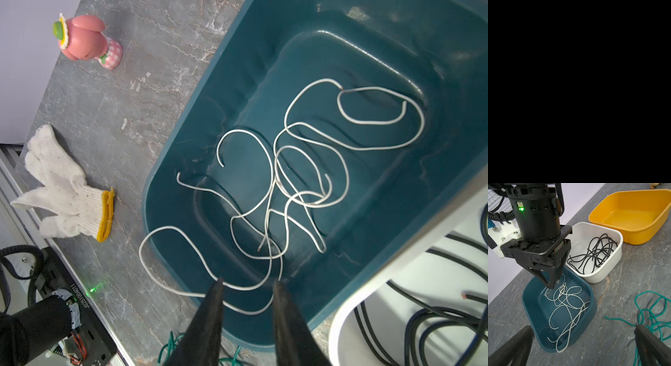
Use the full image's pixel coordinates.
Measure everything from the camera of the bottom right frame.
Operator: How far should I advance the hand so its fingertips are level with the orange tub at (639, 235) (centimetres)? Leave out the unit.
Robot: 22.6
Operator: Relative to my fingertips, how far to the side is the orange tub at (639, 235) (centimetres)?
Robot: right 15.8
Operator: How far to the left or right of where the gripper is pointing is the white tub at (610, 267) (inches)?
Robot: right 3.3
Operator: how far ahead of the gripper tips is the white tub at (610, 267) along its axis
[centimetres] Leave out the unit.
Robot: 20.1
